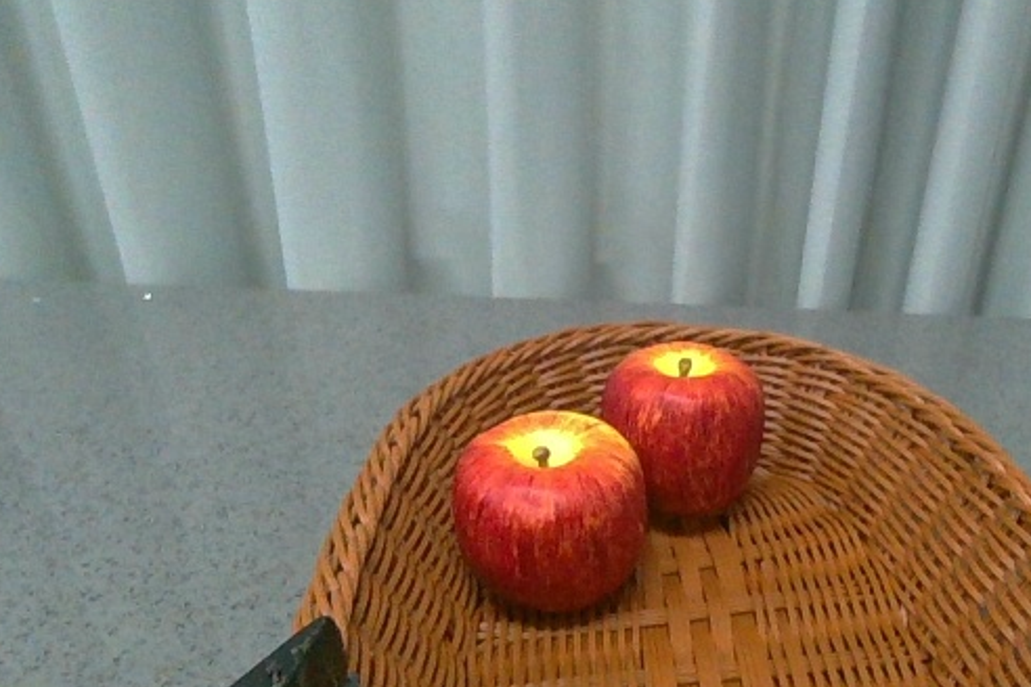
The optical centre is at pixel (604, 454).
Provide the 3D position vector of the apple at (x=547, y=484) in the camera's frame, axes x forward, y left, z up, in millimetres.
281, 19, -10
